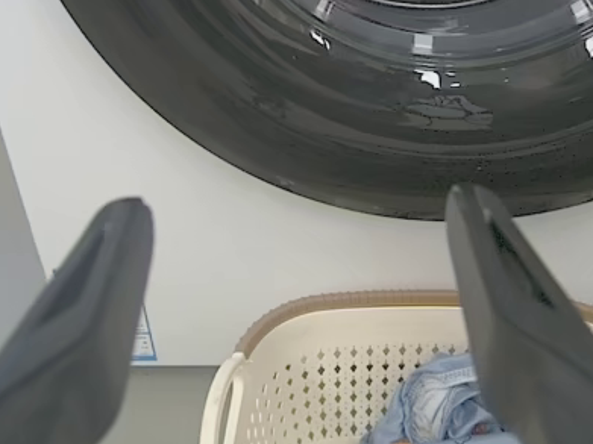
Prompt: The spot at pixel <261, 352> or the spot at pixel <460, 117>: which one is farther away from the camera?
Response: the spot at pixel <261, 352>

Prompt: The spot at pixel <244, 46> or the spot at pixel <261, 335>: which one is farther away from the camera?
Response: the spot at pixel <261, 335>

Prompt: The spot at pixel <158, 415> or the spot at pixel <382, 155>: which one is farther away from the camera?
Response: the spot at pixel <158, 415>

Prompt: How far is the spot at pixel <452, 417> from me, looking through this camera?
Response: about 52 cm

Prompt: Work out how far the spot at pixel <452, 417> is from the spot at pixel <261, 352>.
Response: about 13 cm

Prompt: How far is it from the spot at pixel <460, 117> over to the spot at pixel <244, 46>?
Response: about 14 cm

